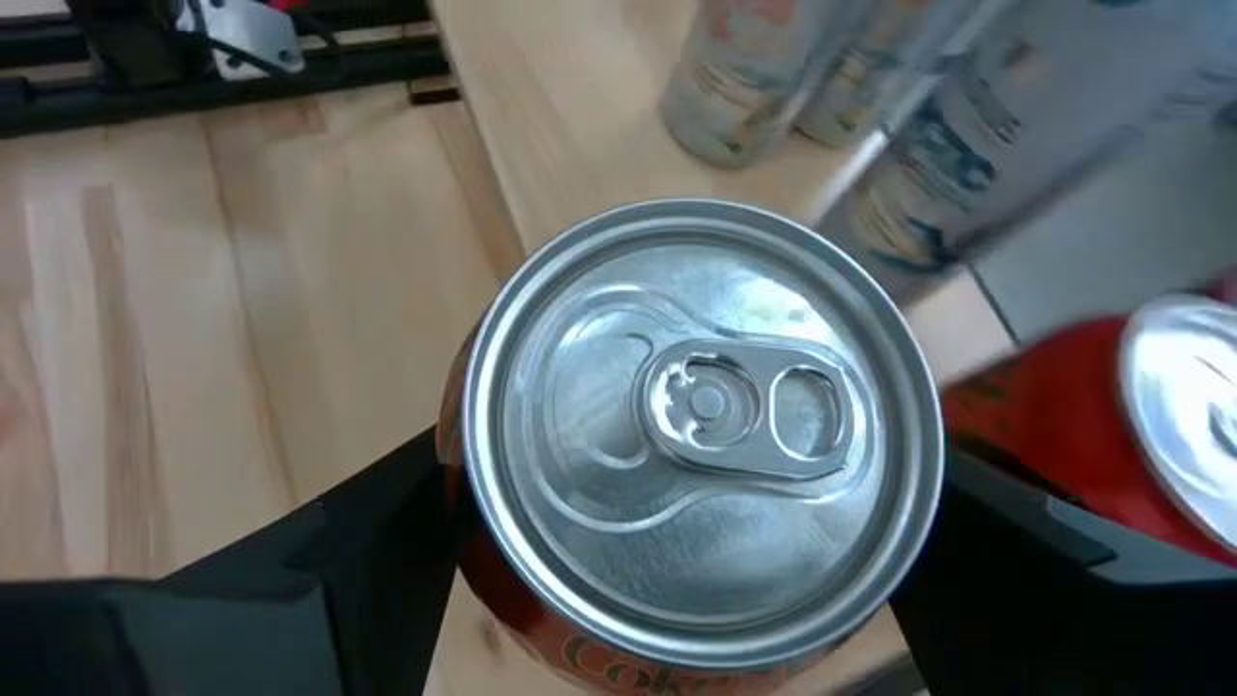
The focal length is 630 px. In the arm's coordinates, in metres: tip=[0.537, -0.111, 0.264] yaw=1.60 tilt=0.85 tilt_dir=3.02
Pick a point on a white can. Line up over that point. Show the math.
White can: pixel (1089, 70)
Going straight down, the gripper lands at: (675, 448)
Offset right in the picture ≈ 0.106 m
Offset up in the picture ≈ 0.097 m
Picture right, in the arm's axes = (cos(yaw), sin(yaw)) = (cos(1.60), sin(1.60)) = (-0.029, 1.000)
Picture up, in the arm's axes = (-sin(yaw), cos(yaw)) = (-1.000, -0.029)
Move = offset right × picture right + offset up × picture up = 0.106 × (-0.029, 1.000) + 0.097 × (-1.000, -0.029) = (-0.100, 0.103) m
New position = tip + move = (0.537, -0.111) + (-0.100, 0.103) = (0.437, -0.008) m
Length of the move = √((-0.100)² + 0.103²) = 0.144 m
Already lined up (within 0.02 m)? 0.144 ≥ 0.02, so no
